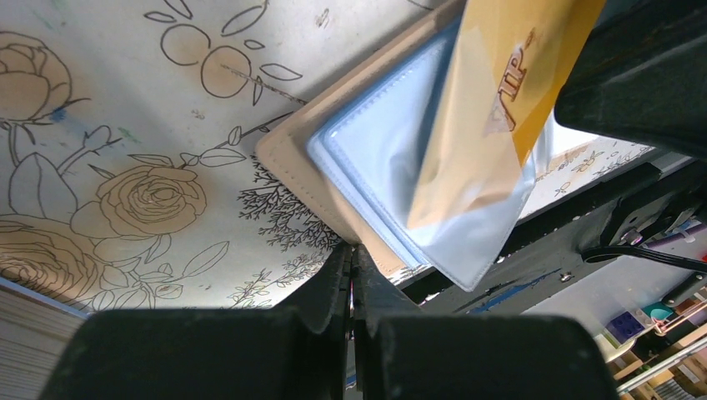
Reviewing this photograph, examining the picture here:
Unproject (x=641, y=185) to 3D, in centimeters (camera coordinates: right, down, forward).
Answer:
(18.7, -1.2, 23.1)

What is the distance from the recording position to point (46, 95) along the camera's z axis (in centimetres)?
7.3

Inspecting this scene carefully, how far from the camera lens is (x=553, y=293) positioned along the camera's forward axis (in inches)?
12.17

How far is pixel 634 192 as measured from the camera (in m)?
0.232

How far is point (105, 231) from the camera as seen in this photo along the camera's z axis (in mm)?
99

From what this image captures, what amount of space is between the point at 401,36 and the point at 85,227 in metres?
0.100

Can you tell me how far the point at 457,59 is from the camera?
9.6cm

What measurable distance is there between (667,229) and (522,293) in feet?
0.382

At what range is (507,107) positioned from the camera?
0.113 meters

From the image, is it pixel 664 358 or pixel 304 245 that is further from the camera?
pixel 664 358

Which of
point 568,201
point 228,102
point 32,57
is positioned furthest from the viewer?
point 568,201

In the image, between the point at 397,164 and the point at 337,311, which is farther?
the point at 397,164

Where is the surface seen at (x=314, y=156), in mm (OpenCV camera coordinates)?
(-12, -14, 103)

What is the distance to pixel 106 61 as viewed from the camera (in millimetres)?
73

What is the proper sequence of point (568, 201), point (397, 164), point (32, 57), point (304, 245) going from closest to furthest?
point (32, 57)
point (397, 164)
point (304, 245)
point (568, 201)

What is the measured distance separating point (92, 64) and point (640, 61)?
0.410 feet

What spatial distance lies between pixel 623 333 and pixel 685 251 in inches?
7.91

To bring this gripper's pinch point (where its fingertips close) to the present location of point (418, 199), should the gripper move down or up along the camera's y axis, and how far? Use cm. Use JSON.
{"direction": "up", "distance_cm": 2.0}

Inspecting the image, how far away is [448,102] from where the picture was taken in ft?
0.342

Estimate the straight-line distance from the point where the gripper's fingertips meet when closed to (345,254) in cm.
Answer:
2.4

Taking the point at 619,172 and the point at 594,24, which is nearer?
the point at 594,24

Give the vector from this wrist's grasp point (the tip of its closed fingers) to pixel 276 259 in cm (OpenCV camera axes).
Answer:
(-2.8, 0.3, -1.2)

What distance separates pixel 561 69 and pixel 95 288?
162mm

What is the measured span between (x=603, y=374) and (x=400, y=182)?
3.61 inches

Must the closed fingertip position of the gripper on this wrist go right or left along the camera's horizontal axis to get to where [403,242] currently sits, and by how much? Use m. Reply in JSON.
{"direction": "right", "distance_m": 0.022}

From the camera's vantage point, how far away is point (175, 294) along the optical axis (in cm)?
12.8

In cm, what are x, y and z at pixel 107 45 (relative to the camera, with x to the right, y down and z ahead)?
(-5.0, -3.2, 7.1)
